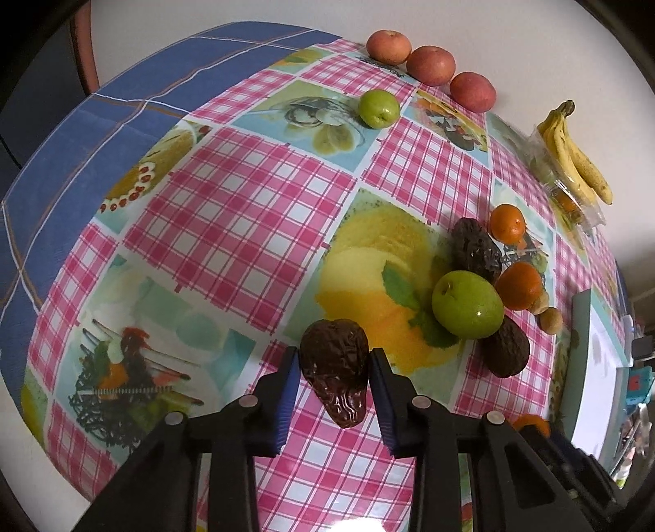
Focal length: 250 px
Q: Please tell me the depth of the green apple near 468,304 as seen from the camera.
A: 12.7 cm.
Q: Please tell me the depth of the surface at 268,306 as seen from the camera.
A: 13.5 cm.
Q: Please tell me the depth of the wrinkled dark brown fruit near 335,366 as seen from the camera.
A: 10.3 cm.
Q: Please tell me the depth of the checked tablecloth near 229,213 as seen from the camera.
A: 14.6 cm.
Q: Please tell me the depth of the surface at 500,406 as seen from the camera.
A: 14.6 cm.
